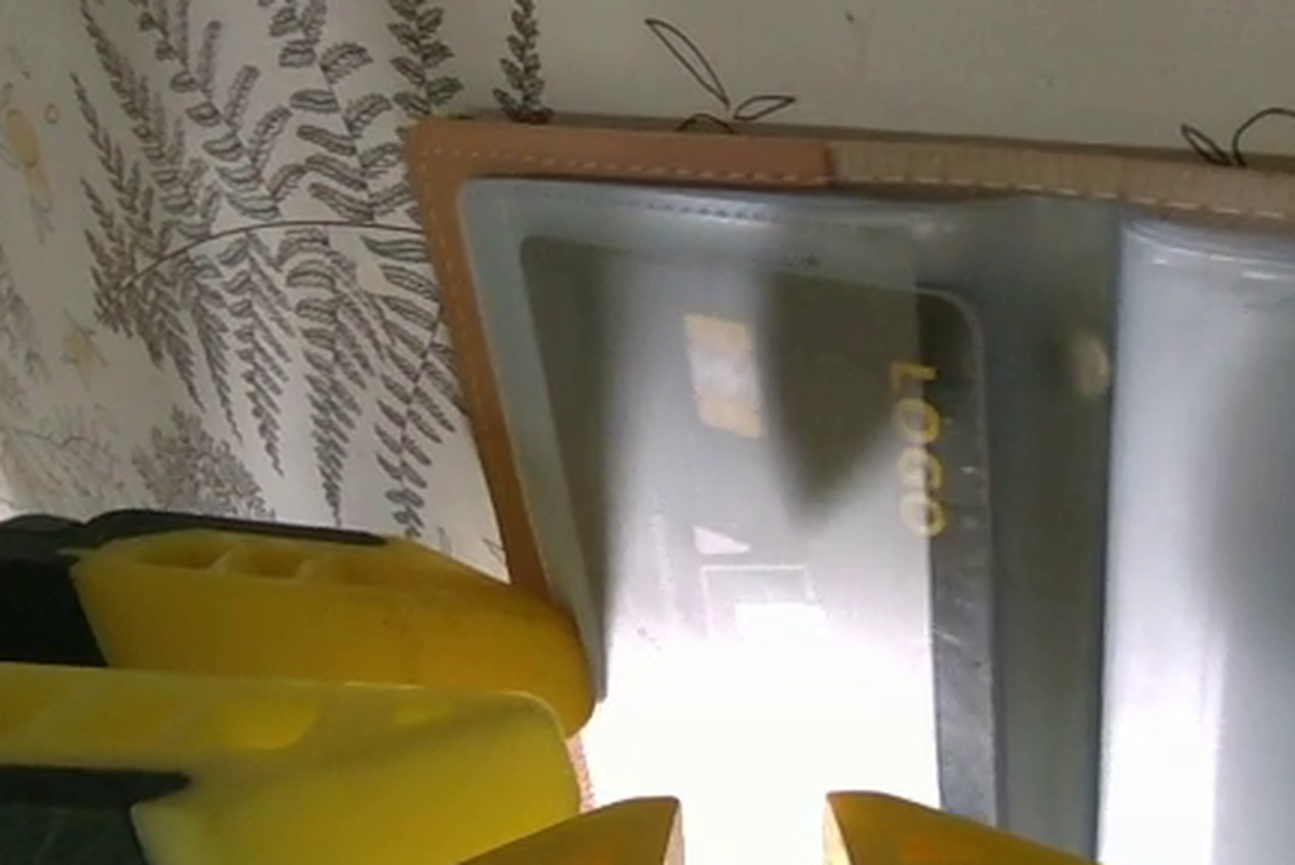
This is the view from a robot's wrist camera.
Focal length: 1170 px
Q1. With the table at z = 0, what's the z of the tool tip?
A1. About 1.2 inches.

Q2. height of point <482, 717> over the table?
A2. About 1.3 inches.

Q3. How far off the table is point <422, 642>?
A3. About 0.8 inches.

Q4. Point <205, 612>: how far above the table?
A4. About 1.5 inches.

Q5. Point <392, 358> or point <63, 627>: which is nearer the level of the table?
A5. Point <392, 358>.

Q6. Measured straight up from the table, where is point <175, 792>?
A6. About 2.4 inches.

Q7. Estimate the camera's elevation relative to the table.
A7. About 3.3 inches.

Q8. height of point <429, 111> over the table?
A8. About 0.0 inches.

